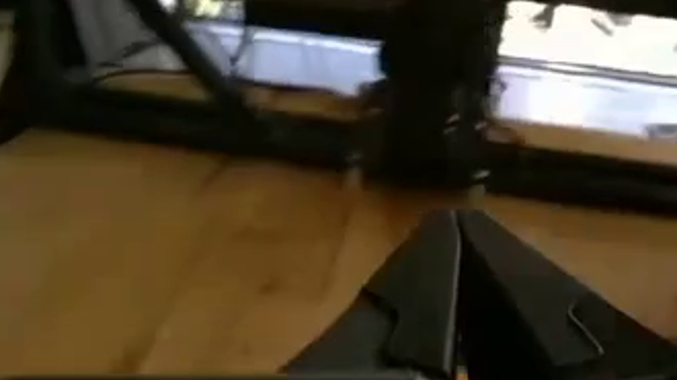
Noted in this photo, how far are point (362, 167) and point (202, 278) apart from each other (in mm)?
193

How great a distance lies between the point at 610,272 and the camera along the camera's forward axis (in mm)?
491

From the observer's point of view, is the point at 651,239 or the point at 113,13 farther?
the point at 113,13

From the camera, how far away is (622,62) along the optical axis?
326.0 cm

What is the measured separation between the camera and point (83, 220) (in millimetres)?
508

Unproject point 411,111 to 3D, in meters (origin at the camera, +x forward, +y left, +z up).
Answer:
(0.563, -0.063, 0.067)

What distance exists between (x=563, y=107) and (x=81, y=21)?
2651mm

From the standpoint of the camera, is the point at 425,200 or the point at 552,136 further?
the point at 552,136

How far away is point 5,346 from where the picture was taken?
0.394m

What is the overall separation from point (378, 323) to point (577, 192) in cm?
55.1

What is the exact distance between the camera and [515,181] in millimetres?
581

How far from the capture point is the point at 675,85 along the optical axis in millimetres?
3204

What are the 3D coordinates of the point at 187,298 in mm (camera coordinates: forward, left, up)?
(437, 93, -67)

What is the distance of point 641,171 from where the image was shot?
1.984 ft

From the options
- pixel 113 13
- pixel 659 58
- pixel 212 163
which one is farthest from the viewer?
pixel 659 58

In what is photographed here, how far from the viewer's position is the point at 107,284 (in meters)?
0.445

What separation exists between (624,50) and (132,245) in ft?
10.691

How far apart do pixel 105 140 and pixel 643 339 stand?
0.614 metres

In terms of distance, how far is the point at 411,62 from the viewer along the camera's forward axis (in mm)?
539

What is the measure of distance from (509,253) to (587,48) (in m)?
3.534

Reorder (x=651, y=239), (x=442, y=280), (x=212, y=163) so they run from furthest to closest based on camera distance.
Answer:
(x=212, y=163), (x=651, y=239), (x=442, y=280)

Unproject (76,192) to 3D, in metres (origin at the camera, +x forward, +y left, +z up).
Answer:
(0.542, 0.203, 0.000)
